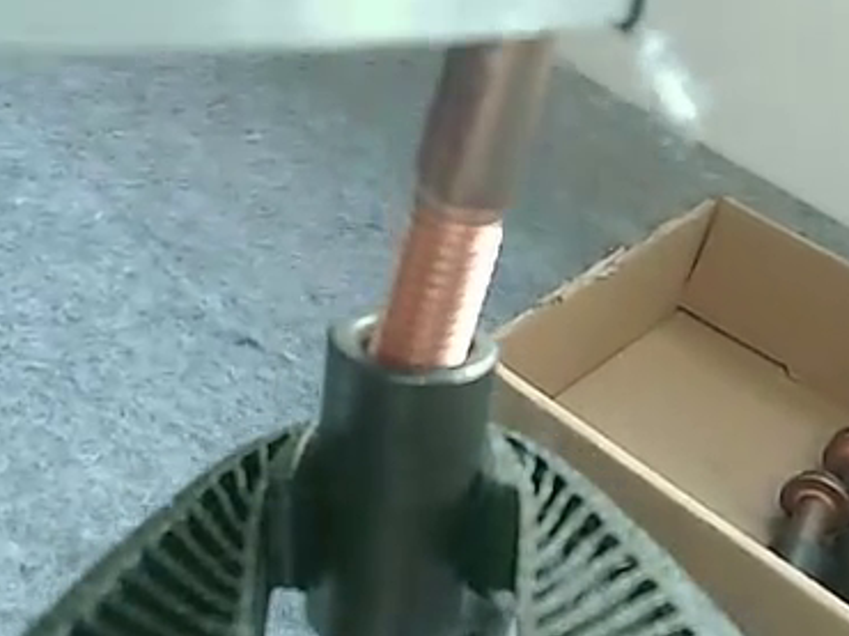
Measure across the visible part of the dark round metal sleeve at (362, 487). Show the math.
True span ≈ 1.9 cm
Endpoints: (299, 478), (474, 503)
Span in the image = √((474 - 299)² + (503 - 478)²) = 177 px
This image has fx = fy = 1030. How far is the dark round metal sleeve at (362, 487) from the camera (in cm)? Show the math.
Depth = focal length · true span / span in the image = 1030 · 1.9 / 177 = 11.1 cm
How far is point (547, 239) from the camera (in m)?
0.439
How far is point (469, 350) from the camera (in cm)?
10.7
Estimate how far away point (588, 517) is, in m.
0.103
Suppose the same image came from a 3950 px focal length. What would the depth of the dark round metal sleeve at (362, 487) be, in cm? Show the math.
Depth = focal length · true span / span in the image = 3950 · 1.9 / 177 = 42.4 cm
